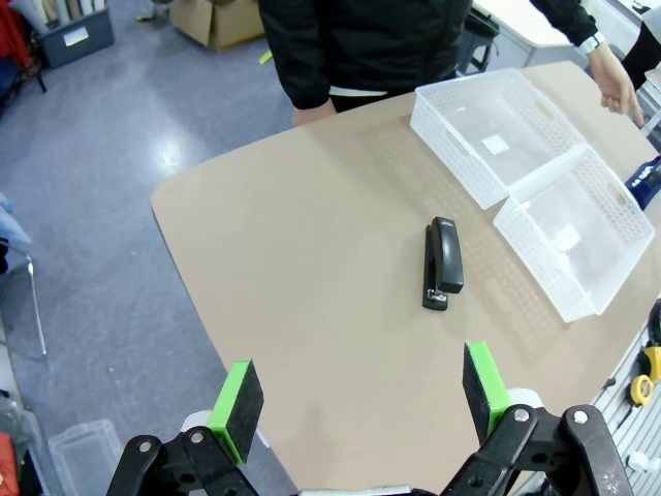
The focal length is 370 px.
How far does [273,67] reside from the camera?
1986 millimetres

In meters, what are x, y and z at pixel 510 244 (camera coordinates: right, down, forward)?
(0.268, -0.014, 0.517)

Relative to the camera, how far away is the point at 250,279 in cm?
44.4

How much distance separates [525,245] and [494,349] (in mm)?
157

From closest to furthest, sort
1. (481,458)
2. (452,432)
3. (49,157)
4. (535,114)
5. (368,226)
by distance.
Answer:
(481,458), (452,432), (368,226), (535,114), (49,157)

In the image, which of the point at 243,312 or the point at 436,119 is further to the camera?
the point at 436,119

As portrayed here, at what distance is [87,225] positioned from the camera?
1.386 meters

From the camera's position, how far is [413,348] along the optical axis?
0.432 meters

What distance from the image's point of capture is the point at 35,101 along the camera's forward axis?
1.686m

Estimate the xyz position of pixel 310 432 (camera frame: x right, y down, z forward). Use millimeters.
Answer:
(-23, 193, 374)

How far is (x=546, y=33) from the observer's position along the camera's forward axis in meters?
0.954

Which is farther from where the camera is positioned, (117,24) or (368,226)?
(117,24)

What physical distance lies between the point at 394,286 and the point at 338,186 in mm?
163

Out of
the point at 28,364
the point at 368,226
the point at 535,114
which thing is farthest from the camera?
the point at 28,364

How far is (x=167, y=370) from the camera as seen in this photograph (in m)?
1.189

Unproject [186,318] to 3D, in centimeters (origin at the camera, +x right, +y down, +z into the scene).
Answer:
(-52.9, 23.8, 128.4)

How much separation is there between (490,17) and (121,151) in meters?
1.684

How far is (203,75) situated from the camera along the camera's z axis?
189.2 cm

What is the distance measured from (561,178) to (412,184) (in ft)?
1.062

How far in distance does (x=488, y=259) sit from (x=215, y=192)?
39.3cm

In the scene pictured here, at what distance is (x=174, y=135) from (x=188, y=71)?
54.1 centimetres

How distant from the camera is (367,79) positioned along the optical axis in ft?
2.206

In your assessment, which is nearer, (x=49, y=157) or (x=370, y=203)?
(x=370, y=203)
